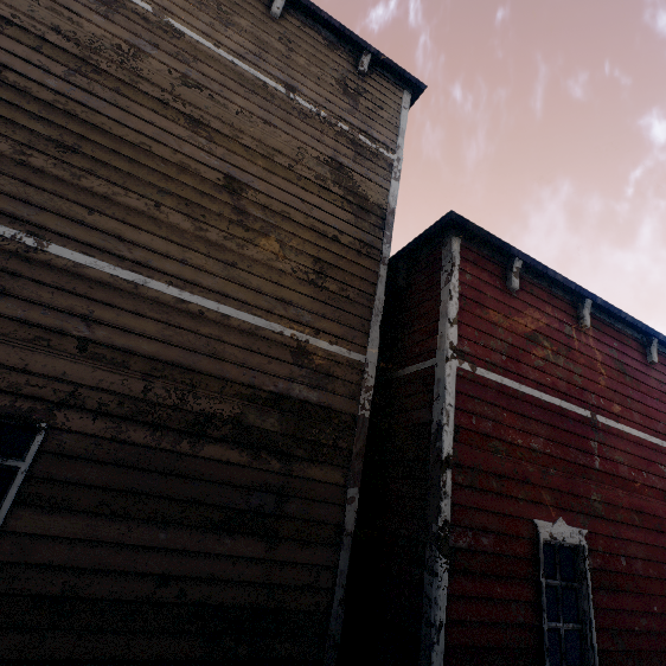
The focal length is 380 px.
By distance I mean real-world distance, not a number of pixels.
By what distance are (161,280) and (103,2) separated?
403cm

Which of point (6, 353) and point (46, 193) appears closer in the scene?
point (6, 353)

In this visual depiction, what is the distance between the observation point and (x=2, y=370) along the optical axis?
138 inches

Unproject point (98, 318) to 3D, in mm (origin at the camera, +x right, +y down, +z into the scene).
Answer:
(-2420, -157, 3965)

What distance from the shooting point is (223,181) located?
5.13 metres

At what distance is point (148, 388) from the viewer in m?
3.98

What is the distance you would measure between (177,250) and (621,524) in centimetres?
719

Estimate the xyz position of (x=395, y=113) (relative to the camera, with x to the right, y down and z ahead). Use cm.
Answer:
(123, -432, 738)

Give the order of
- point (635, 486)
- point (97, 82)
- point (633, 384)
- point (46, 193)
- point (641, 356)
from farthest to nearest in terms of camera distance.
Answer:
point (641, 356)
point (633, 384)
point (635, 486)
point (97, 82)
point (46, 193)

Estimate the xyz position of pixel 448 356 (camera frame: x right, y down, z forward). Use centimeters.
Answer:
(148, 29, 481)

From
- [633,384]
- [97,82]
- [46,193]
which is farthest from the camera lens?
[633,384]

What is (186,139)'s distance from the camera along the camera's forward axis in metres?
5.05

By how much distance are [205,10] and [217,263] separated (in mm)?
4345

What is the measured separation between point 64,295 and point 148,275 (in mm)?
818

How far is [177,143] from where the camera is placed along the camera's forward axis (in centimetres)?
498

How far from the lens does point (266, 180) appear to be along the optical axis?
215 inches

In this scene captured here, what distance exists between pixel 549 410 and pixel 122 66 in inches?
294

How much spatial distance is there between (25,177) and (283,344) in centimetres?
327

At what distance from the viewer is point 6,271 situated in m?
3.72

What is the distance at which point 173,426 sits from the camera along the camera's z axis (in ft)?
13.1

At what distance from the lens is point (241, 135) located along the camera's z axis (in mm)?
5502

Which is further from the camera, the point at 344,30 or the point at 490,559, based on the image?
the point at 344,30

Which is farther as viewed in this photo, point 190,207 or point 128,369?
point 190,207
